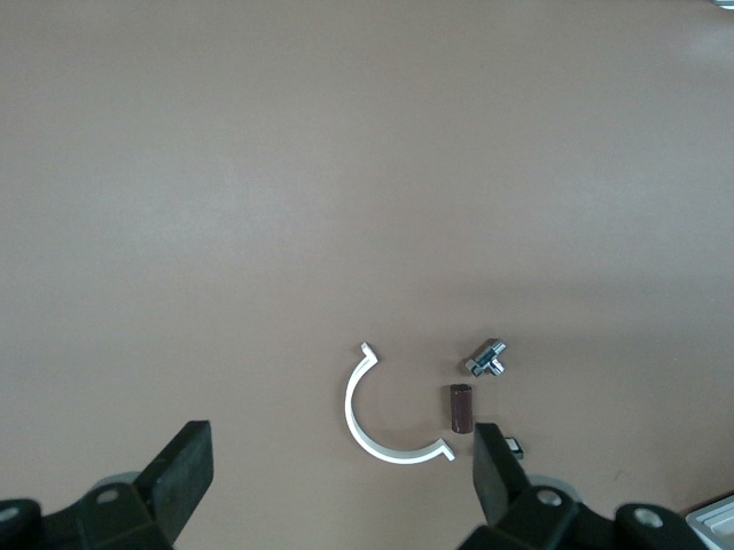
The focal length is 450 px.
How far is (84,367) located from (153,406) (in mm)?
110

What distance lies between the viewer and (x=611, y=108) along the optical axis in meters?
0.593

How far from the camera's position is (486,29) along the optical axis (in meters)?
0.585

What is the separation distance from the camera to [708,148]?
23.55 inches

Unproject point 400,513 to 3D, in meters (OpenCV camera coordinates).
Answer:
(0.044, 0.338, 0.638)

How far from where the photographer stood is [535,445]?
2.069ft

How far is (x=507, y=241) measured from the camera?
607 mm

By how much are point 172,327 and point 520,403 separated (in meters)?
0.498

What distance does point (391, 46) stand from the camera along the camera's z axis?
1.922 ft

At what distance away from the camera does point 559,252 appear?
60.8 centimetres

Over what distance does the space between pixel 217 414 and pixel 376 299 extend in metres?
0.277

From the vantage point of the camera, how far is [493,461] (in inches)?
4.95

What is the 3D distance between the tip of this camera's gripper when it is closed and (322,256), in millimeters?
456

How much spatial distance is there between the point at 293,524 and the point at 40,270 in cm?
50.2

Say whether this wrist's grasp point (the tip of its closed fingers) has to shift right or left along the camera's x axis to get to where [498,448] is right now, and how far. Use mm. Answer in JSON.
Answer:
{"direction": "right", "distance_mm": 48}

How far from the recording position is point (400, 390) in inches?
24.51

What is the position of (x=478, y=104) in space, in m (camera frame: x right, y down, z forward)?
(0.145, -0.234, 0.592)

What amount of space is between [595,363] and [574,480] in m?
0.174

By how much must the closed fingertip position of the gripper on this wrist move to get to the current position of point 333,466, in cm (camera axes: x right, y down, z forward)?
(-4.3, 20.4, 46.7)

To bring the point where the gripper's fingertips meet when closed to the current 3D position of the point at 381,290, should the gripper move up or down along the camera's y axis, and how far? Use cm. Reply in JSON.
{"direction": "up", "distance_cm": 4.8}

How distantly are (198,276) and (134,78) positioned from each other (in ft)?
0.908

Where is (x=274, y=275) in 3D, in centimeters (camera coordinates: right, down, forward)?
(-13.1, -0.6, 60.9)
